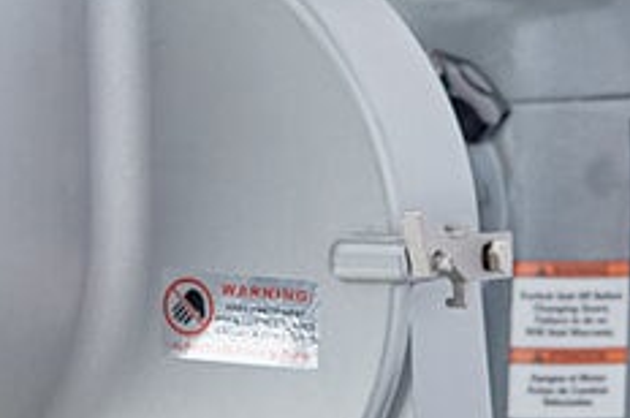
Length of the straight line joining the metal lever seen at (427, 256) and the instruction label seen at (568, 340)? Answer in m. Tell me briefly. Answer: It's about 0.20m.
How long is the metal lever seen at (427, 256) please? Answer in m. Tell me briefly. Answer: I make the metal lever seen at (427, 256) about 0.06m.
What's the z-distance of the metal lever seen at (427, 256) from the camera? Answer in m. Tell me briefly. Answer: The camera is 1.82m from the metal lever seen at (427, 256).
